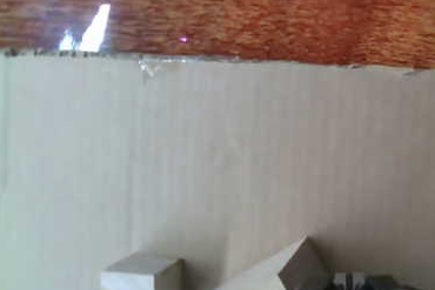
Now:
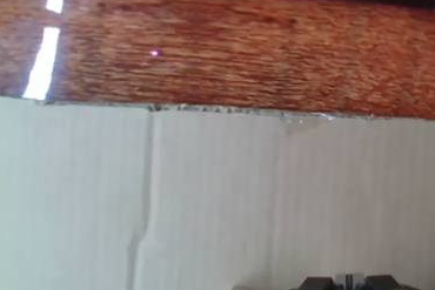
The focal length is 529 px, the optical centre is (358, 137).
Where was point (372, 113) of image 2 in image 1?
[239, 55]
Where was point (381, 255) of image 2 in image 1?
[250, 218]
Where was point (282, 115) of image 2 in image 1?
[140, 59]
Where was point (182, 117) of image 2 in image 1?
[38, 63]
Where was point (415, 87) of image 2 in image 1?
[289, 25]
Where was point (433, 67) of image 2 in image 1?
[308, 1]
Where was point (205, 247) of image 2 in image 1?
[63, 205]
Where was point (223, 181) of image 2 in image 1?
[81, 133]
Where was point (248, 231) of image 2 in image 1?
[107, 189]
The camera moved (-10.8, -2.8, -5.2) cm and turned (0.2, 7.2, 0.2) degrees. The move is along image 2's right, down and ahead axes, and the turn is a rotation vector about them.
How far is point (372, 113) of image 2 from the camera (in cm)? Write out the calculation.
In image 1: (239, 55)
Lens distortion: small
Corrected for the turn = (239, 55) rotated by (-0.2, -7.2, -0.2) degrees = (167, 54)
Shift in x = 167 − 372 = -205 px
Pixels from centre = 167 − 358 = -191 px
Depth = (focal length × move right − pixels from centre × move ahead) / shift = (529 × (-10.8) − (-191) × (-5.2)) / (-205) = (-5713.2 − 993.2) / (-205) = -6706.4 / (-205) = 32.7 cm
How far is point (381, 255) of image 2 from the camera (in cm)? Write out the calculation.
In image 1: (250, 218)
Lens distortion: small
Corrected for the turn = (250, 218) rotated by (-0.2, -7.2, -0.2) degrees = (179, 223)
Shift in x = 179 − 381 = -202 px
Pixels from centre = 179 − 358 = -179 px
Depth = (focal length × move right − pixels from centre × move ahead) / shift = (529 × (-10.8) − (-179) × (-5.2)) / (-202) = (-5713.2 − 930.8) / (-202) = -6644 / (-202) = 32.9 cm
